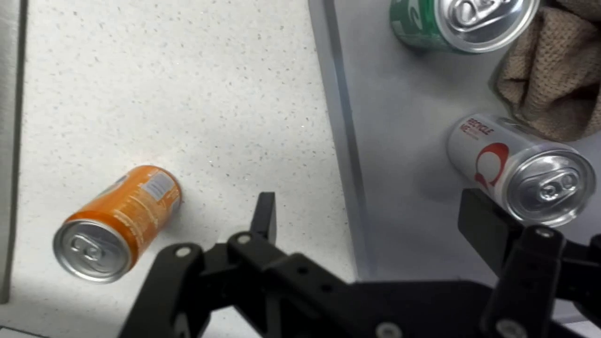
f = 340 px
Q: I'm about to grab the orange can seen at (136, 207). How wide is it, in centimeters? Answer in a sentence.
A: For the orange can seen at (136, 207), the width is 6 cm.
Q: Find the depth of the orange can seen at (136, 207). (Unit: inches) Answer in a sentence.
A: Looking through the camera, the orange can seen at (136, 207) is about 10 in away.
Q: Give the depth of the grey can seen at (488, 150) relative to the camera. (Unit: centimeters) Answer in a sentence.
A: The grey can seen at (488, 150) has a depth from the camera of 24 cm.
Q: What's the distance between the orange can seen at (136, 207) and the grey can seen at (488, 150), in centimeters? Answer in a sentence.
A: distance from the orange can seen at (136, 207) to the grey can seen at (488, 150) is roughly 26 cm
